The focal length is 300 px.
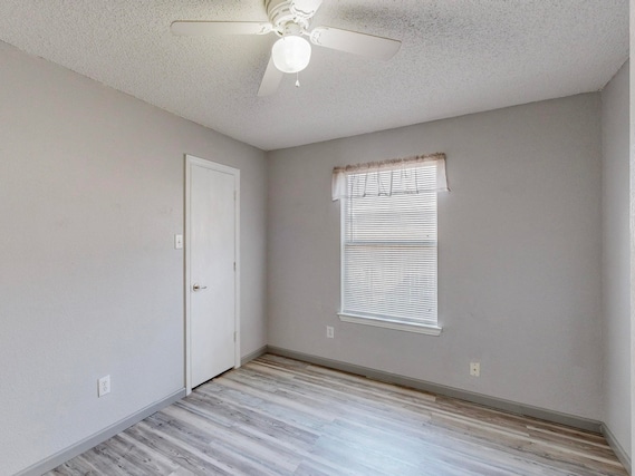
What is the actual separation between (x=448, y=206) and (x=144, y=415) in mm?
3006

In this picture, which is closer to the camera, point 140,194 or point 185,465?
point 185,465

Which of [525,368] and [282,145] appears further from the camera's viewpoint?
[282,145]

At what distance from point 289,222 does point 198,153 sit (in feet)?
4.03

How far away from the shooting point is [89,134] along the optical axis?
202 cm

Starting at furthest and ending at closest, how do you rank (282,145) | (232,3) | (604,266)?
(282,145) → (604,266) → (232,3)

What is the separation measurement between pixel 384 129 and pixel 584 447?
2.83m

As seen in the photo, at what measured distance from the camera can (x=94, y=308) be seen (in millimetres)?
2033

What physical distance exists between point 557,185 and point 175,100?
9.76 ft

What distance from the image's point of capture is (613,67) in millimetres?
1900

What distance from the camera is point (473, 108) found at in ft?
8.20

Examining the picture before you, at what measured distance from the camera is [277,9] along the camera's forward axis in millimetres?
1297

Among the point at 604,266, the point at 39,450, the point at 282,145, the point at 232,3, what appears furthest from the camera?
the point at 282,145

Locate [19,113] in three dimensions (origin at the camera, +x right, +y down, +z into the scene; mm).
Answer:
(-1706, -716, 1707)

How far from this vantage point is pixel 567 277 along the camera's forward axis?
227cm

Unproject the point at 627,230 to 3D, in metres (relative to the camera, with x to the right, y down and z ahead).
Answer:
(1.85, -0.05, 1.85)

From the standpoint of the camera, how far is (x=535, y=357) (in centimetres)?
236

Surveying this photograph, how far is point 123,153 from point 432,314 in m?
2.86

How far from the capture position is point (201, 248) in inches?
112

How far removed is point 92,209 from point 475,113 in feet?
9.95

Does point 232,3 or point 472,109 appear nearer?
point 232,3

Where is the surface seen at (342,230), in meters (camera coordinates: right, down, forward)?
(0.26, -0.08, 3.21)

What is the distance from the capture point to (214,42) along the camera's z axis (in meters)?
1.67
